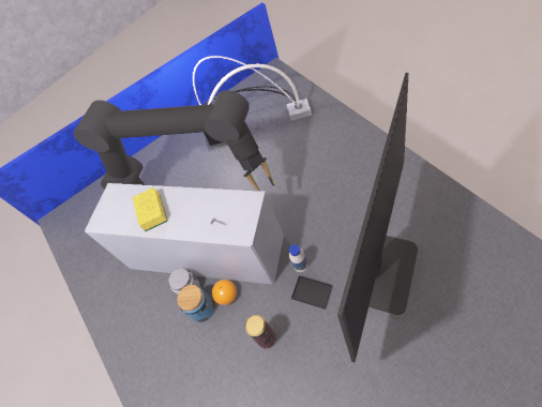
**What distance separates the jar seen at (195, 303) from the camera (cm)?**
around 119 cm

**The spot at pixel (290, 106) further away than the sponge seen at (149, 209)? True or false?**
true

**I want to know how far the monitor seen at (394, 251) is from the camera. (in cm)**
around 124 cm

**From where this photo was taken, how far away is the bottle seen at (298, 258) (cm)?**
around 121 cm

